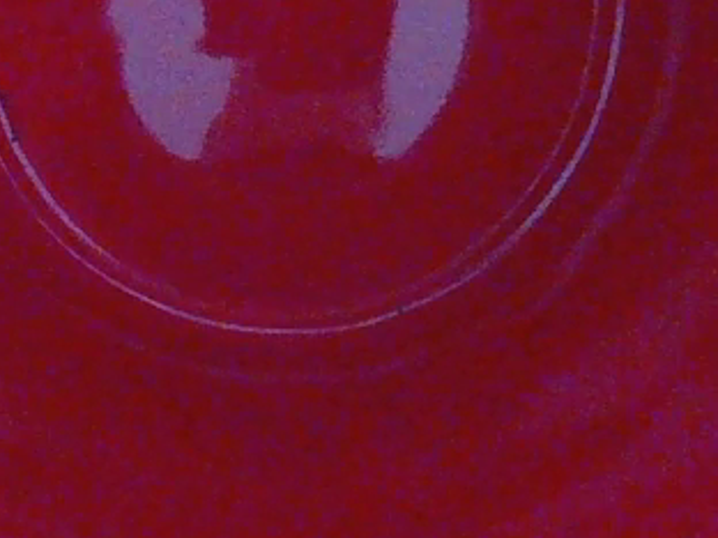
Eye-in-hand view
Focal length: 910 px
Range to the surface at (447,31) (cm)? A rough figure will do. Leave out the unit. 11
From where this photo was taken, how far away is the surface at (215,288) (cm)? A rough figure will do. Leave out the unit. 11
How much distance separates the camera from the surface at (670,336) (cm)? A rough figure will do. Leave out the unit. 8
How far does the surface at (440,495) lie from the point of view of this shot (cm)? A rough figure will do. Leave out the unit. 8
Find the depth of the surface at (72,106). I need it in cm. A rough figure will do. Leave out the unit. 11
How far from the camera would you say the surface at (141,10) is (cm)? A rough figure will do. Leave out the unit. 11
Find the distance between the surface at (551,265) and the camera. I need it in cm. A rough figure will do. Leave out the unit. 9
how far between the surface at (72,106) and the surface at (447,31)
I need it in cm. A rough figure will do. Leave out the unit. 4
